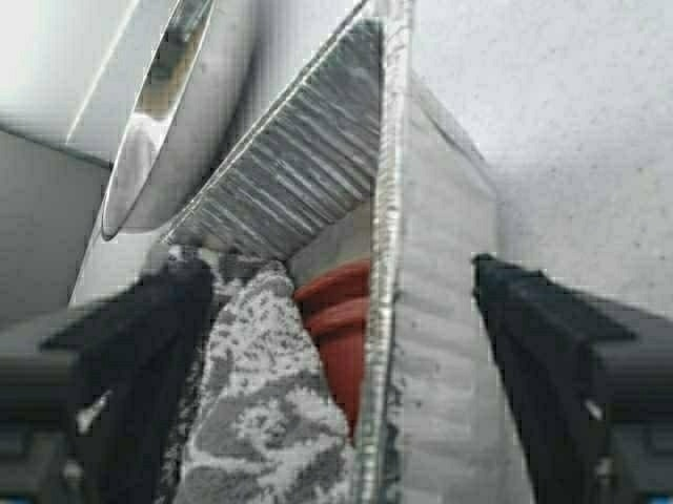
sensor-to-point 159,72 distance	58 cm
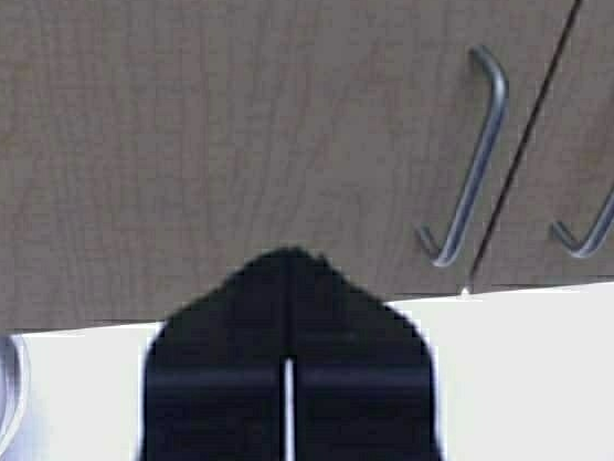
sensor-to-point 452,124 distance	34 cm
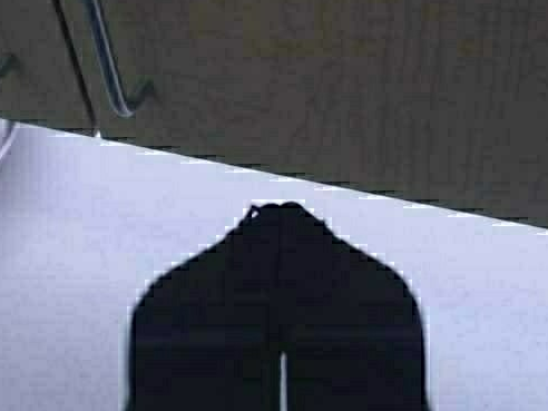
sensor-to-point 237,156 distance	36 cm
